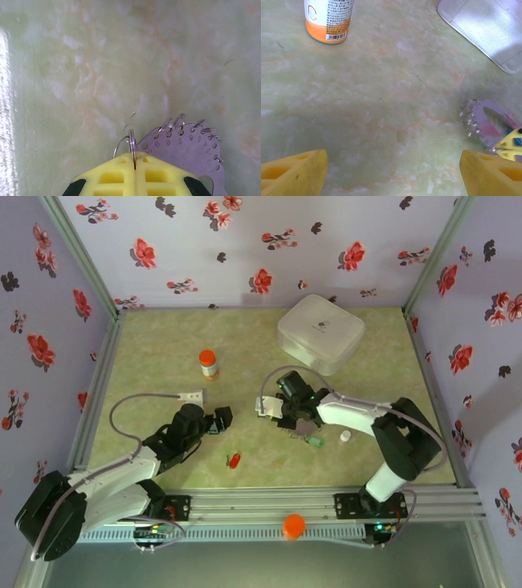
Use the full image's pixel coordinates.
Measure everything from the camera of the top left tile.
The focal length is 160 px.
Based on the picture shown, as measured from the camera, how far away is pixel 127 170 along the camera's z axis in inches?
2.74

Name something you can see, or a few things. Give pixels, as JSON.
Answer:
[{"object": "keyring", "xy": [177, 122]}]

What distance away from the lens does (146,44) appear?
141 millimetres

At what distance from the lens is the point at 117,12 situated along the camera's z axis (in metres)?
0.14

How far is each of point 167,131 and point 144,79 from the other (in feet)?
0.16

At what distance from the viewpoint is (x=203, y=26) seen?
158 millimetres

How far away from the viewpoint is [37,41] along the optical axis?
4.66 inches

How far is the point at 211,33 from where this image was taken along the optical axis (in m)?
0.16

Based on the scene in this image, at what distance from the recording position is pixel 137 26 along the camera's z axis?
0.14 metres

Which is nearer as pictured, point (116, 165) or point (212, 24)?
point (116, 165)

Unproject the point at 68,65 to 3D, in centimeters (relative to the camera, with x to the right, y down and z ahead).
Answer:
(-4.9, -2.6, 12.3)

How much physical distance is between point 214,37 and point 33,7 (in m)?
0.17

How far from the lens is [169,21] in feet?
0.49

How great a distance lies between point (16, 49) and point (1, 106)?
42 millimetres

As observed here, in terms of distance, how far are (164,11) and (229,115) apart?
0.12 m

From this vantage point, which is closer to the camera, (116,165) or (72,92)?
(116,165)

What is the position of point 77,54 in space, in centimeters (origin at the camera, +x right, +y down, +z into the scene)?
(-4.3, -3.5, 12.5)

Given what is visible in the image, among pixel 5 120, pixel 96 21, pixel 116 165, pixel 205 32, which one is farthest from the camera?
pixel 205 32
